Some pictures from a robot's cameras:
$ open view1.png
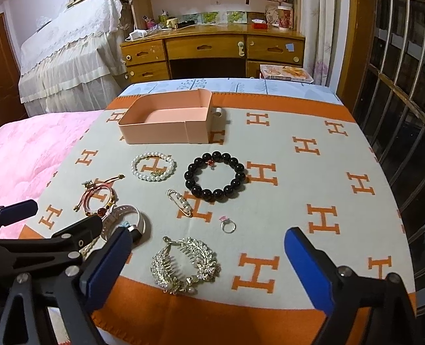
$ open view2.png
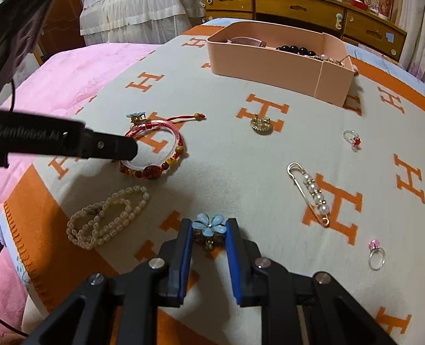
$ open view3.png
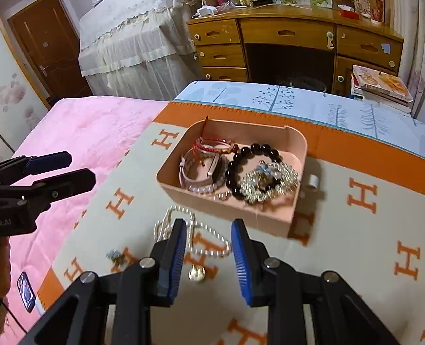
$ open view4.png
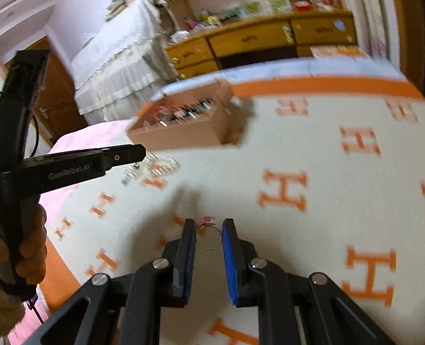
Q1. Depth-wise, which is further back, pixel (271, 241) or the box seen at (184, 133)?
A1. Of pixel (271, 241) and the box seen at (184, 133), the one with the larger depth is the box seen at (184, 133).

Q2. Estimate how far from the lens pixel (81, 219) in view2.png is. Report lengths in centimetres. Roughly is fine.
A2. Seen from the camera, pixel (81, 219) in view2.png lies at a depth of 14 cm.

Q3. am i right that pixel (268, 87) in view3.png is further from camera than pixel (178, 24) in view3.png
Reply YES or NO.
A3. NO

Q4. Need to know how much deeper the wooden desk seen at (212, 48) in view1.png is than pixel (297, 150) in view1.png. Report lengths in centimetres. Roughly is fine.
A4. The extra depth of the wooden desk seen at (212, 48) in view1.png over pixel (297, 150) in view1.png is 70 cm.

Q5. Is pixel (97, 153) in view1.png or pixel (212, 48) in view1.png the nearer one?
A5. Looking at pixel (97, 153) in view1.png and pixel (212, 48) in view1.png, what sits nearer the lens is pixel (97, 153) in view1.png.

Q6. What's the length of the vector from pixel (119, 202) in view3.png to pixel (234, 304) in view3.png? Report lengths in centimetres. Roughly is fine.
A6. A straight line from pixel (119, 202) in view3.png to pixel (234, 304) in view3.png would be 24 cm long.

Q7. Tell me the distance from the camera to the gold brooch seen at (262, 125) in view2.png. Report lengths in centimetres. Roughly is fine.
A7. The distance from the camera to the gold brooch seen at (262, 125) in view2.png is 17 cm.

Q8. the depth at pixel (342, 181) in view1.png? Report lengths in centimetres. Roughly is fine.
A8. Pixel (342, 181) in view1.png lies at roughly 27 cm from the camera.

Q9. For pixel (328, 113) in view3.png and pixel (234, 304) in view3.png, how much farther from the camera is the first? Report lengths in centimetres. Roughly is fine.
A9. Along the viewing axis, pixel (328, 113) in view3.png lies beyond pixel (234, 304) in view3.png by 14 cm.

